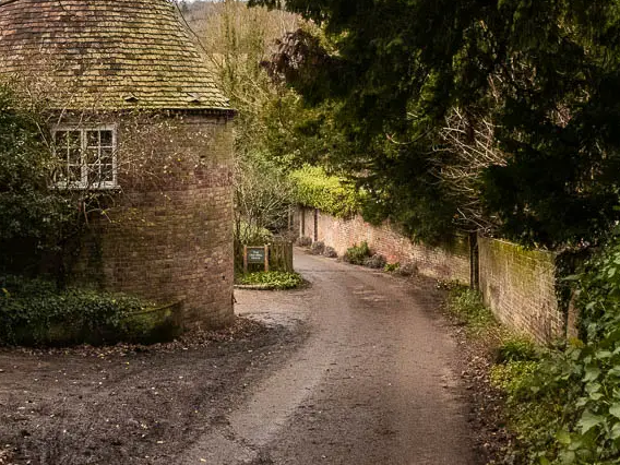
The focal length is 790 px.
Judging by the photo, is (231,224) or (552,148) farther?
(231,224)

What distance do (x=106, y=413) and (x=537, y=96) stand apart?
6.72m

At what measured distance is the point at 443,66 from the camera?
32.8 ft

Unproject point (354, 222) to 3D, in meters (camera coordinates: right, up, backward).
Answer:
(1.90, 0.49, -35.36)

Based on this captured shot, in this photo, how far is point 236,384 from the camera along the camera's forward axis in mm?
12616

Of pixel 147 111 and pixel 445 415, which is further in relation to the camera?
pixel 147 111

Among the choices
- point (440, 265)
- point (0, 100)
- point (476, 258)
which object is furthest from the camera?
point (440, 265)

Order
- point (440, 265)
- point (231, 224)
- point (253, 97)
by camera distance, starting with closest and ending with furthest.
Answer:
point (231, 224), point (440, 265), point (253, 97)

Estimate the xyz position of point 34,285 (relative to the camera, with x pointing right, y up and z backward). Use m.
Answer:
(-5.39, -1.04, -15.27)

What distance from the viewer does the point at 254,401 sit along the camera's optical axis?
1157 cm

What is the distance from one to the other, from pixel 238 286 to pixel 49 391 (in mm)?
15747

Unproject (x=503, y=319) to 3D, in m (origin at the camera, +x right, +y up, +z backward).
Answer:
(4.10, -1.82, -17.74)

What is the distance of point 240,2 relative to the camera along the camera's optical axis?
115 feet

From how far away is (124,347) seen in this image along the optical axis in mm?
15371

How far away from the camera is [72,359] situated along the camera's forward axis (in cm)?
1394

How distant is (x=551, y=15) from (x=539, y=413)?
461 cm

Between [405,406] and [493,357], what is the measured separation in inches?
128

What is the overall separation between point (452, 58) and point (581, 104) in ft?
5.35

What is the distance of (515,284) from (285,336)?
198 inches

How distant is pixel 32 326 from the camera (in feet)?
48.0

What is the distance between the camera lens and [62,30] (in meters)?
16.2

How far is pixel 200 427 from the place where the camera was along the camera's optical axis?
1005cm
